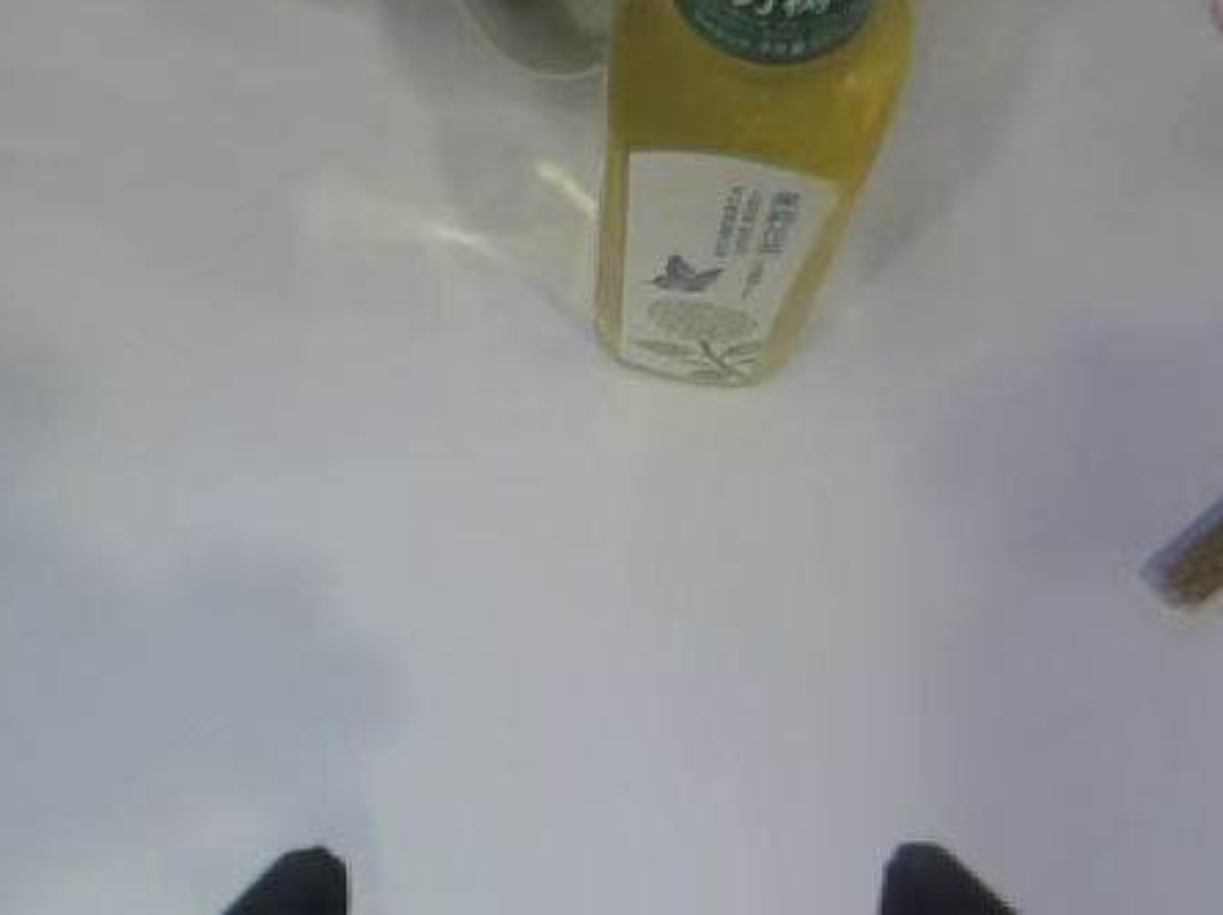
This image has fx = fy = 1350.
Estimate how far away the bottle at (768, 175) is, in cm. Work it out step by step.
Physical span ≈ 5.5 cm
Opposite edges: (605, 166), (868, 181)
Apparent span = √((868 − 605)² + (181 − 166)²) = 263 px
Distance = focal length × physical span ÷ apparent span = 1350 × 5.5 ÷ 263 = 28.2 cm
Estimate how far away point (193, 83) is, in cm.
40.4
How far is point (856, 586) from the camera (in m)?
0.378
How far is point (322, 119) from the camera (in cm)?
40.2
